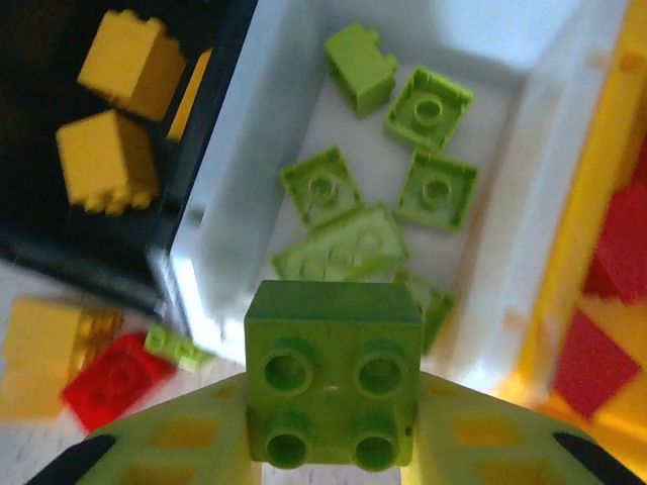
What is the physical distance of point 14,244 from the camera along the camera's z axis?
191 mm

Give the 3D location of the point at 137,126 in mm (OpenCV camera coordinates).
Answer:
(-103, -66, 217)

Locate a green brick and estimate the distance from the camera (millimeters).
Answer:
(334, 345), 71 millimeters

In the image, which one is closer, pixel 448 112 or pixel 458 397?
pixel 458 397

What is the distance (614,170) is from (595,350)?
3.06 inches

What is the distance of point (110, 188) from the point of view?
0.195 meters

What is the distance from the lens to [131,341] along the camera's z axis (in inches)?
7.86

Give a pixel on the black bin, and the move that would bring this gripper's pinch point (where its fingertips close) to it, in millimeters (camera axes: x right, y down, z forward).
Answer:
(31, 252), offset (-144, -32, 97)

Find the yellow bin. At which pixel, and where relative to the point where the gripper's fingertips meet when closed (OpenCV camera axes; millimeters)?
(596,201), offset (83, -49, 29)

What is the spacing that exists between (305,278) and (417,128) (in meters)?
0.091

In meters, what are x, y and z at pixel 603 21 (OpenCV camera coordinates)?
(0.090, -0.072, 0.126)

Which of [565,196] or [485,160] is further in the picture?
[485,160]

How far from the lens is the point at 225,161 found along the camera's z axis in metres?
0.140

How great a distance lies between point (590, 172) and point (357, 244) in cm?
10.0

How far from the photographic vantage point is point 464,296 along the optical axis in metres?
0.167

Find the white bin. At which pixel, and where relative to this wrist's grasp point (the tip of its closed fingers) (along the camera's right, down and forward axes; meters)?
(218, 192), offset (-0.039, -0.054, 0.048)

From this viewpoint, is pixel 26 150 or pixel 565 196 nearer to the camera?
pixel 565 196

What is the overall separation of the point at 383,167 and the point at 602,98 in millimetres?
101

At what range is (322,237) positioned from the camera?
19.6 centimetres

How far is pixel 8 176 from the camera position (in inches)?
7.53

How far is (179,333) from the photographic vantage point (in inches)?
7.17
